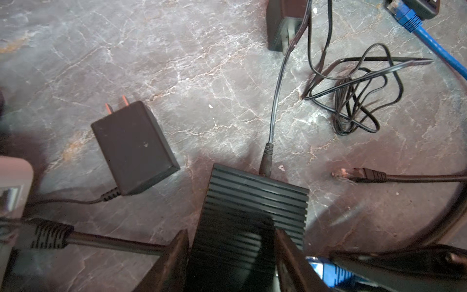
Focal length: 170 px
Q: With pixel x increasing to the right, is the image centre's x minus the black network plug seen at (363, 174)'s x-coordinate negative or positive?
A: negative
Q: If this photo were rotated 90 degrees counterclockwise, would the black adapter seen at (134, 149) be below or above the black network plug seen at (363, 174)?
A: below
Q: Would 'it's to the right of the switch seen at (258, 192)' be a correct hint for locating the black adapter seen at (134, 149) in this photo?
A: no
